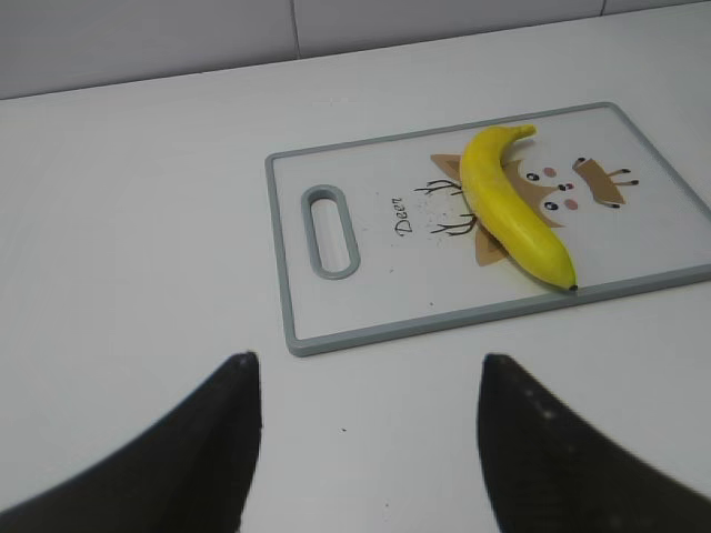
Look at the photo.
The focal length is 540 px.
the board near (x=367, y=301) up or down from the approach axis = down
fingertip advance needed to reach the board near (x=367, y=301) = 0.278 meters
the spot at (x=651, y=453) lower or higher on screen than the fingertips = lower
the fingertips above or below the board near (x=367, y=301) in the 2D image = below
